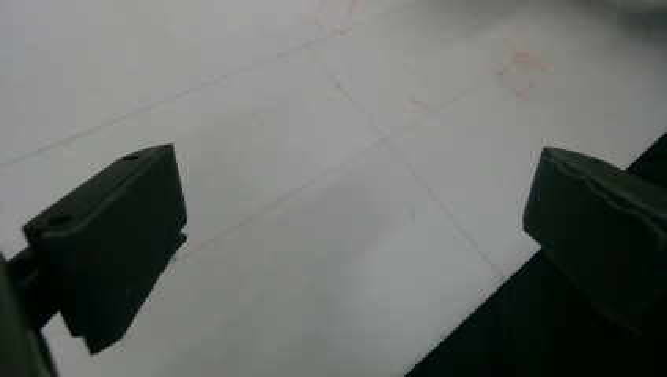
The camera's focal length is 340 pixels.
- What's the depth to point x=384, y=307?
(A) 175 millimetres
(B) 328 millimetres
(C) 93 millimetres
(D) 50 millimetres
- (A)
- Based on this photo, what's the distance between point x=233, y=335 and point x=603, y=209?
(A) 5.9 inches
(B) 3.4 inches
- (A)
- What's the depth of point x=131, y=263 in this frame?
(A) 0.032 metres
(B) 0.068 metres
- (B)
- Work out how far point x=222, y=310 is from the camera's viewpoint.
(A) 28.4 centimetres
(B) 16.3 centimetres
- (B)
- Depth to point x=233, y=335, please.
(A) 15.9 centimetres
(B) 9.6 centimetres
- (A)
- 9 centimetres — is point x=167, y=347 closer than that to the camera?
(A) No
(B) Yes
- (A)
